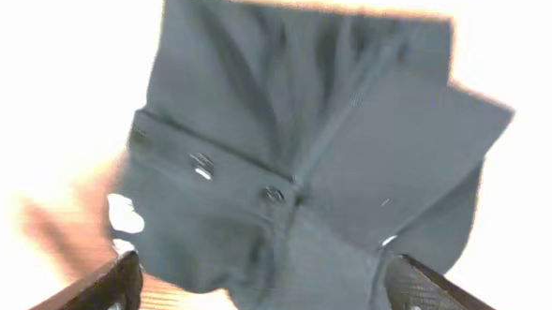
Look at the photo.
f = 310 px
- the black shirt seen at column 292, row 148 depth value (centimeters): 20.2
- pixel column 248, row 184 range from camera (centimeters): 21.1
